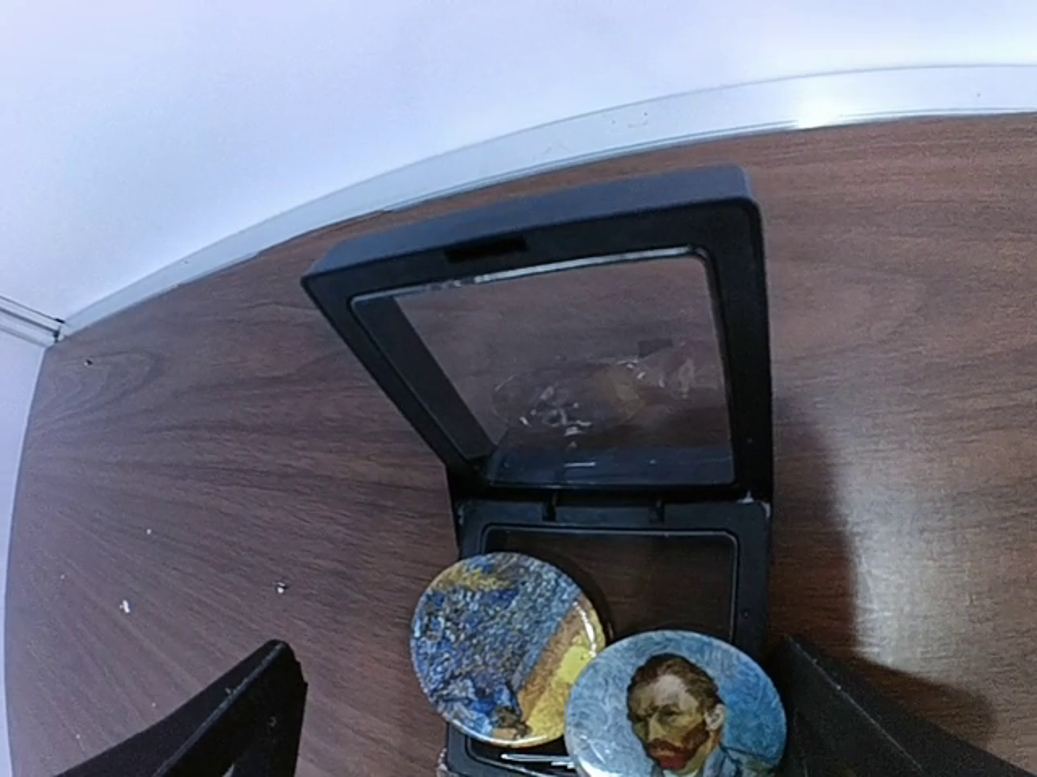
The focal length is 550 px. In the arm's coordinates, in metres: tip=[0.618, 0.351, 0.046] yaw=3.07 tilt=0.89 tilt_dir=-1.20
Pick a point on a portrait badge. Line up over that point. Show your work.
Portrait badge: pixel (676, 713)
Where the gripper would land: (553, 673)
Error right in the image ≈ 0.026 m
Error up in the image ≈ -0.006 m
Image right, in the arm's axes = (cos(yaw), sin(yaw)) = (cos(3.07), sin(3.07)) = (-0.997, 0.072)
Image up, in the arm's axes = (-sin(yaw), cos(yaw)) = (-0.072, -0.997)
Move = error right × image right + error up × image up = 0.026 × (-0.997, 0.072) + (-0.006) × (-0.072, -0.997) = (-0.025, 0.008) m
New position = tip + move = (0.618, 0.351) + (-0.025, 0.008) = (0.593, 0.359) m
Length of the move = √((-0.025)² + 0.008²) = 0.026 m
Lined up before moving (within 0.02 m)? 0.026 ≥ 0.02, so no
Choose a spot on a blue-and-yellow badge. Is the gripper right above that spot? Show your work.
Blue-and-yellow badge: pixel (506, 645)
Where the gripper would land: (553, 673)
Error right in the image ≈ -0.010 m
Error up in the image ≈ 0.005 m
Image right, in the arm's axes = (cos(yaw), sin(yaw)) = (cos(3.07), sin(3.07)) = (-0.997, 0.072)
Image up, in the arm's axes = (-sin(yaw), cos(yaw)) = (-0.072, -0.997)
Move = error right × image right + error up × image up = -0.010 × (-0.997, 0.072) + 0.005 × (-0.072, -0.997) = (0.010, -0.006) m
New position = tip + move = (0.618, 0.351) + (0.010, -0.006) = (0.628, 0.345) m
Length of the move = √(0.010² + (-0.006)²) = 0.012 m
Lined up (within 0.02 m)? 0.012 < 0.02, so yes
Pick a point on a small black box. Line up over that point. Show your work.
Small black box: pixel (535, 225)
Where the gripper would land: (553, 673)
Error right in the image ≈ 0.025 m (measured in the arm's xy plane; from this camera angle, the point appears left of the landing spot)
Error up in the image ≈ 0.060 m
Image right, in the arm's axes = (cos(yaw), sin(yaw)) = (cos(3.07), sin(3.07)) = (-0.997, 0.072)
Image up, in the arm's axes = (-sin(yaw), cos(yaw)) = (-0.072, -0.997)
Move = error right × image right + error up × image up = 0.025 × (-0.997, 0.072) + 0.060 × (-0.072, -0.997) = (-0.029, -0.058) m
New position = tip + move = (0.618, 0.351) + (-0.029, -0.058) = (0.589, 0.293) m
Length of the move = √((-0.029)² + (-0.058)²) = 0.065 m
Lined up before moving (within 0.02 m)? 0.065 ≥ 0.02, so no
